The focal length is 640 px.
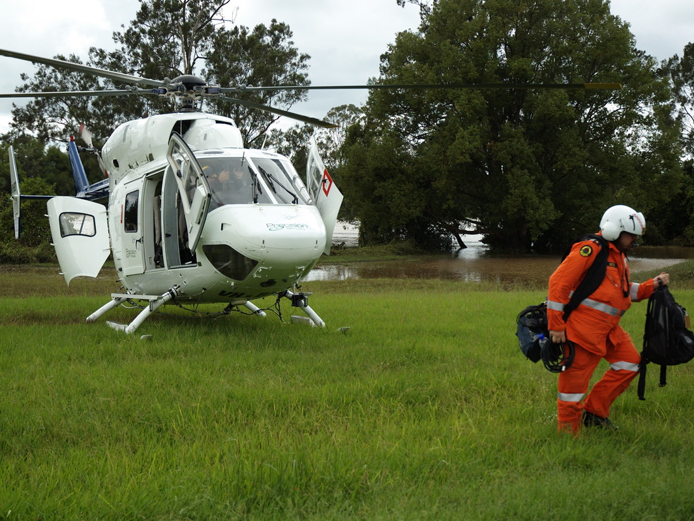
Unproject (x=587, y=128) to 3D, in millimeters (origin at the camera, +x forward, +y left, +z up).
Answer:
(30530, -11475, 6276)

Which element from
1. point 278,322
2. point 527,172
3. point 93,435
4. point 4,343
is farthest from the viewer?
point 527,172

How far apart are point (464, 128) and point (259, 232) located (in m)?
23.4

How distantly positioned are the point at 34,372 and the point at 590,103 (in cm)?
2898

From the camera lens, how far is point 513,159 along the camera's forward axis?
28.9 meters

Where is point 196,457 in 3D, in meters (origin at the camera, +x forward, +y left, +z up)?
(4.11, 0.98, -1.28)

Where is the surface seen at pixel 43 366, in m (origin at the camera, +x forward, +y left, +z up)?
(6.65, 3.18, -1.11)

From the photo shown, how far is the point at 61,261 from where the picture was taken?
9.44m

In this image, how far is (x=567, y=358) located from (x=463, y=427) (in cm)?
92

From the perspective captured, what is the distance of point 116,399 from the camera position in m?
5.42

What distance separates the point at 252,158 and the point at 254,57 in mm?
28629

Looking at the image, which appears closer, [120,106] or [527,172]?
[527,172]

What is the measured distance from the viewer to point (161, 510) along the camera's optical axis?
11.1ft

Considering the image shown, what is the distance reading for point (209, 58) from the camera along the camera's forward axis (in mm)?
34588

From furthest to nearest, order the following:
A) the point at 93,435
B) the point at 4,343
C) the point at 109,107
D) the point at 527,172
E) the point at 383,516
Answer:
the point at 109,107 → the point at 527,172 → the point at 4,343 → the point at 93,435 → the point at 383,516

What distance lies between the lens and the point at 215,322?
9818 millimetres

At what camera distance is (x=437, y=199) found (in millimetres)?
32669

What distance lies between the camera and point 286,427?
478cm

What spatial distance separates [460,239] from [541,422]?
32.0 m

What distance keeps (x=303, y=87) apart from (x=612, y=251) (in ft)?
15.0

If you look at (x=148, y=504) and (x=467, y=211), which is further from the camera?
(x=467, y=211)

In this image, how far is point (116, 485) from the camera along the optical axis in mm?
3677

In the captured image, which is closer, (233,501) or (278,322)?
(233,501)
